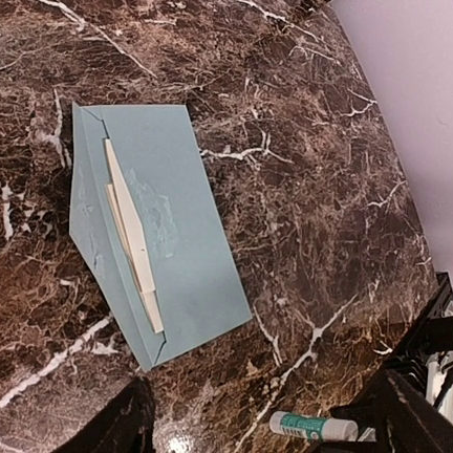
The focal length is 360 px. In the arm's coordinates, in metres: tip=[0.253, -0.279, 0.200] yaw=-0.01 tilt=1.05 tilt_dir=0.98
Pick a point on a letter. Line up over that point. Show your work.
Letter: at (130, 233)
Spot straight below the gripper: (82, 355)
Gap right in the image ≈ 0.029 m
Gap up in the image ≈ 0.097 m
Image right, in the arm's axes = (cos(yaw), sin(yaw)) = (cos(-0.01), sin(-0.01)) = (1.000, -0.010)
Image up, in the arm's axes = (-sin(yaw), cos(yaw)) = (0.010, 1.000)
Move = gap right · image right + gap up · image up = 0.029 · (1.000, -0.010) + 0.097 · (0.010, 1.000) = (0.030, 0.097) m
Target = tip + move = (0.253, -0.279) + (0.030, 0.097) = (0.283, -0.182) m
Length of the move = √(0.030² + 0.097²) = 0.102 m
Lined up before moving (within 0.02 m)? 0.102 ≥ 0.02, so no
